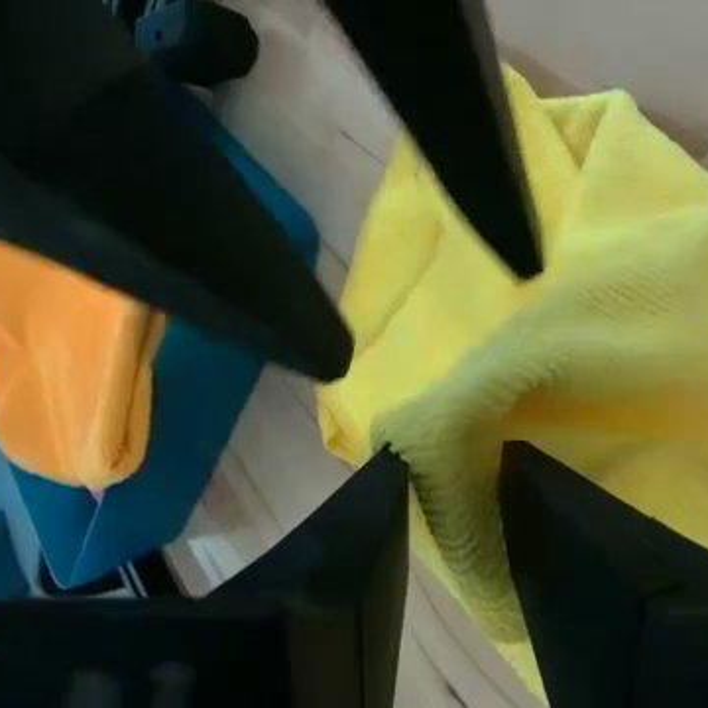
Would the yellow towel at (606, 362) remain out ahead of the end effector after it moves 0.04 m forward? No
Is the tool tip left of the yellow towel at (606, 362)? Yes
